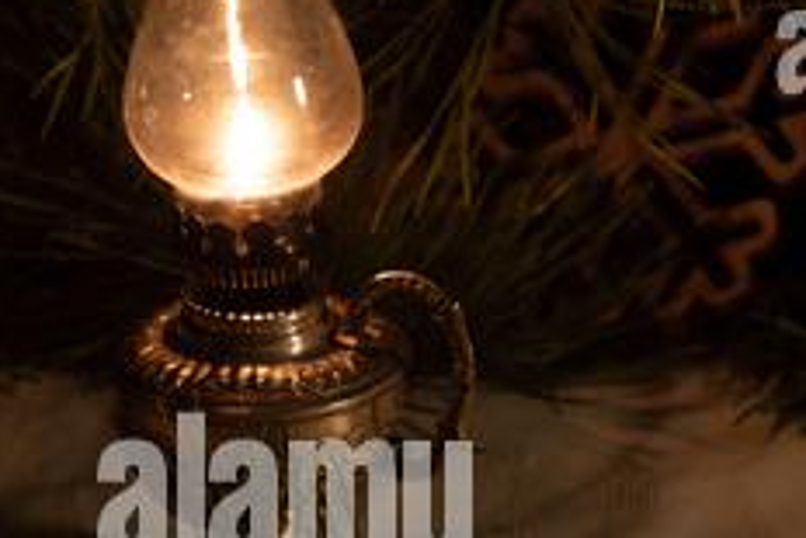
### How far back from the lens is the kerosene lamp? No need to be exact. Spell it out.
Thirty-nine inches

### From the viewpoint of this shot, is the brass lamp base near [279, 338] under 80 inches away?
Yes

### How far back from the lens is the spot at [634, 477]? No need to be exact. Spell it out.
Forty-three inches

